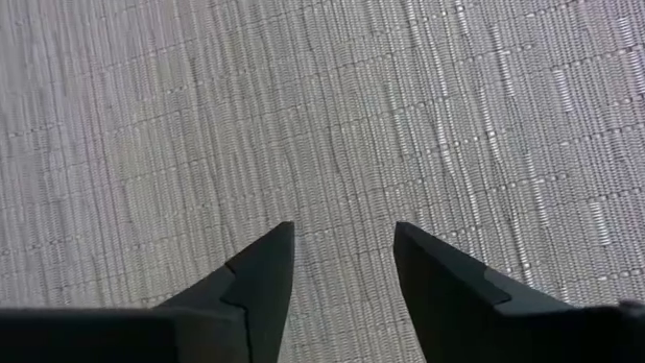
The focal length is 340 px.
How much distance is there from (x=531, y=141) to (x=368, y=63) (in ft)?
0.266

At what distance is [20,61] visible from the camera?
180 millimetres

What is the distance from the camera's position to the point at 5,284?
0.173 m

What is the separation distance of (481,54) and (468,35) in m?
0.011

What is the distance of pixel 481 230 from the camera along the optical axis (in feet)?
0.487

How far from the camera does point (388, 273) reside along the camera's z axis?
0.152 metres

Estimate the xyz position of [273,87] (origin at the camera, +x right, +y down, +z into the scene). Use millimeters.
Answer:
(-23, -46, 164)

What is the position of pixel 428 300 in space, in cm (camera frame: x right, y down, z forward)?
(2.6, 2.9, 8.2)

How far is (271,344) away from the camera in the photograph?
0.078 metres

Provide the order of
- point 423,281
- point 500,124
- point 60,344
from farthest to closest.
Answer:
point 500,124, point 423,281, point 60,344

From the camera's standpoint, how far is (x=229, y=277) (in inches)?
2.70

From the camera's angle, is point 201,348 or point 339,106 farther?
point 339,106

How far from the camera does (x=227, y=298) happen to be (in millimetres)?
60

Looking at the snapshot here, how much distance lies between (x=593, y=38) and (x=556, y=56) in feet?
0.056

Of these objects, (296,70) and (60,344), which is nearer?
(60,344)

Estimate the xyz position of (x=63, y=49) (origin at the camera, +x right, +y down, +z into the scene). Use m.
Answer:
(-0.136, -0.069, 0.177)

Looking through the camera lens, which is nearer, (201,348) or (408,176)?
(201,348)

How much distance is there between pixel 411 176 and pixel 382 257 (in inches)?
1.52

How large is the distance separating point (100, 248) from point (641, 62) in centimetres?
26.4

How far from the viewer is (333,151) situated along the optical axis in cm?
15.9

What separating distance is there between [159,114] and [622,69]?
0.703ft

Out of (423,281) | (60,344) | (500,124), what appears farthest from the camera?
(500,124)

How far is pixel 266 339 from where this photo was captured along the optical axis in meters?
0.073
